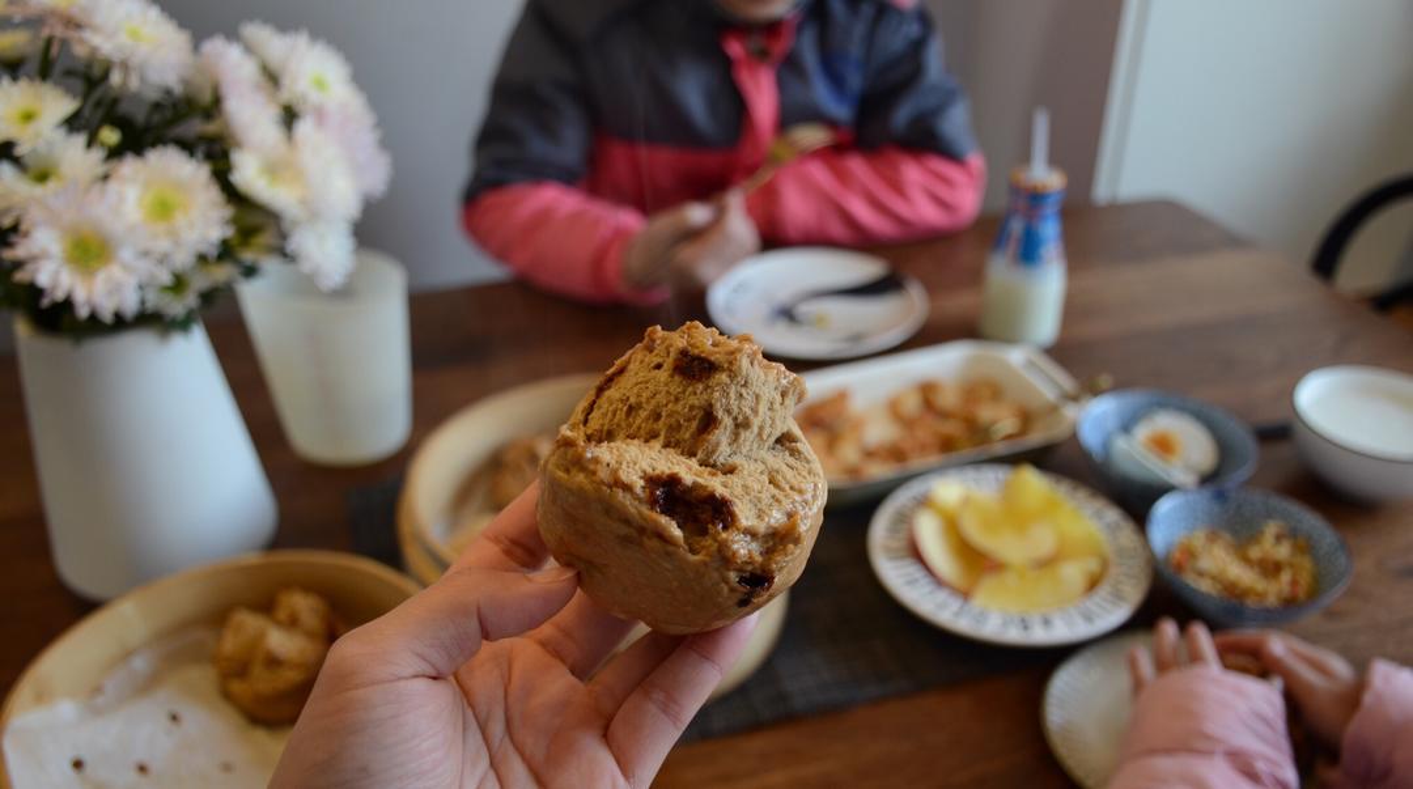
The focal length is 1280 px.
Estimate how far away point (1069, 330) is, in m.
1.03
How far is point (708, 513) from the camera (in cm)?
50.4
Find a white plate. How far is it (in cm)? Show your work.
Pixel: (994, 623)
Edge pixels: (868, 548), (1148, 589)
Size in pixels = √((1148 - 868)² + (589 - 548)²) = 283 px
True size ≈ 16.2 cm
Depth = focal length · true size / size in pixels = 1280 · 16.2 / 283 = 73.3 cm
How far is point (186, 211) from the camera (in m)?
0.62
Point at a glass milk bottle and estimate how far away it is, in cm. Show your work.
Pixel: (1029, 251)
Edge pixels: (1018, 339), (1043, 110)
Size in pixels = √((1043 - 1018)² + (339 - 110)²) = 230 px
True size ≈ 17.5 cm
Depth = focal length · true size / size in pixels = 1280 · 17.5 / 230 = 97.4 cm
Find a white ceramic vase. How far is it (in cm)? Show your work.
Pixel: (140, 455)
Edge pixels: (21, 319), (196, 563)
Size in pixels = √((196 - 21)² + (563 - 319)²) = 300 px
True size ≈ 16.4 cm
Depth = focal length · true size / size in pixels = 1280 · 16.4 / 300 = 70.0 cm
